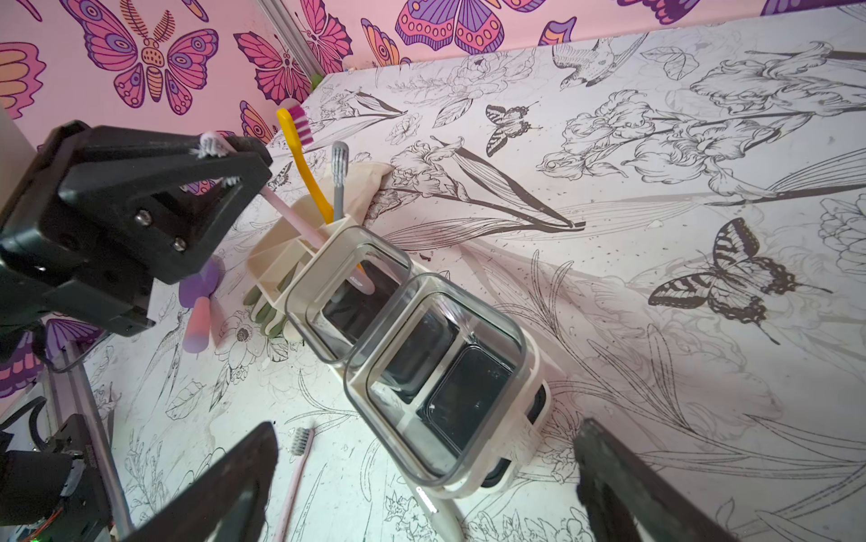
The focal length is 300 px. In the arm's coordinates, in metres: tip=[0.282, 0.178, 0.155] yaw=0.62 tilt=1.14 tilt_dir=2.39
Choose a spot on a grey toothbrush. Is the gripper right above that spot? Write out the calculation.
Grey toothbrush: at (341, 149)
Spot straight below the gripper: (471, 459)
Offset right in the image ≈ -0.054 m
Offset up in the image ≈ 0.152 m
Image right, in the arm's axes = (cos(yaw), sin(yaw)) = (cos(0.62), sin(0.62)) = (0.814, 0.581)
Image up, in the arm's axes = (-sin(yaw), cos(yaw)) = (-0.581, 0.814)
Move = offset right × image right + offset up × image up = -0.054 × (0.814, 0.581) + 0.152 × (-0.581, 0.814) = (-0.132, 0.092) m
New position = tip + move = (0.282, 0.178) + (-0.132, 0.092) = (0.150, 0.270) m
Length of the move = √((-0.132)² + 0.092²) = 0.161 m
Lined up (within 0.02 m)? 0.161 ≥ 0.02, so no
